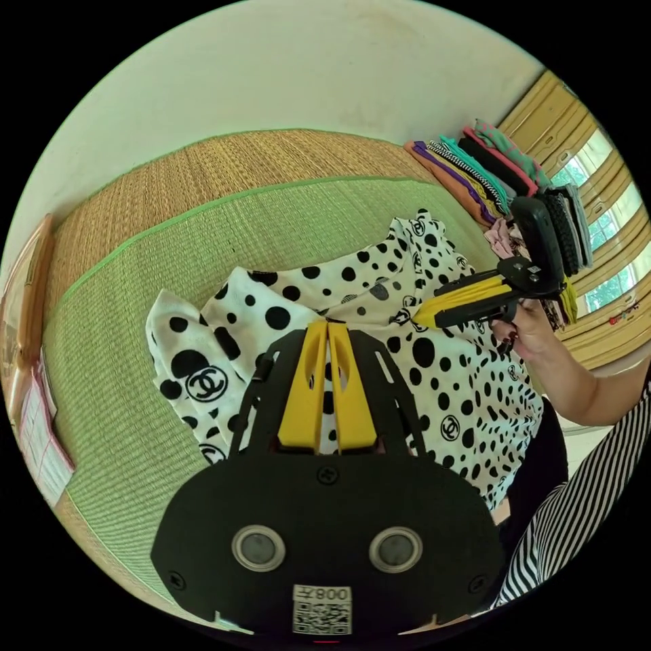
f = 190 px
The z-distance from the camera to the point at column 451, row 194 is 51.2 centimeters.
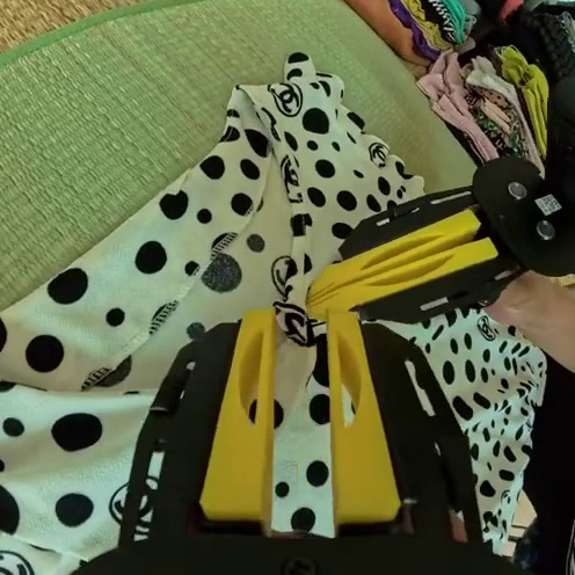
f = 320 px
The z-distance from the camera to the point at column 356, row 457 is 6.8 centimeters.
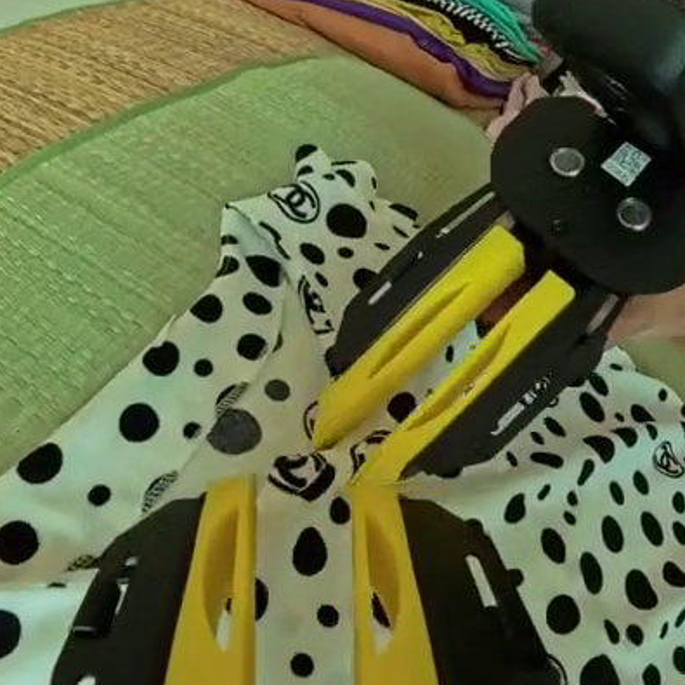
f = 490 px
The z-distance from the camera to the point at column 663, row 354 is 49.2 centimeters.
